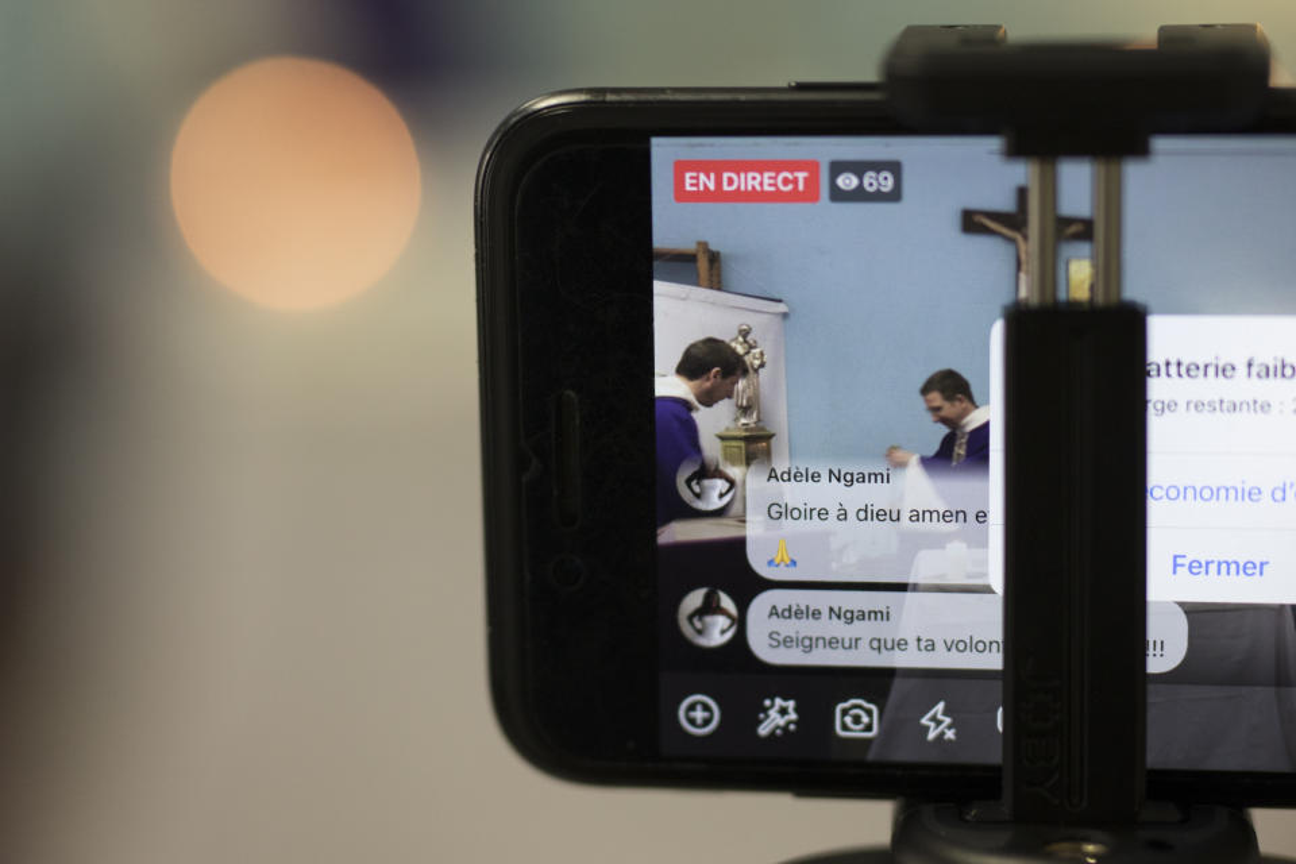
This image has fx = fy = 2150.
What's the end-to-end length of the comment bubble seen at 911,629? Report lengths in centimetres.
4.4 cm

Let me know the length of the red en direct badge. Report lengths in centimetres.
1.4 cm

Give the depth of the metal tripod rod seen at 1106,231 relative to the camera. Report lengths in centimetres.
17.6 cm

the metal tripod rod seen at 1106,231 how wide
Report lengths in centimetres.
0.2 cm

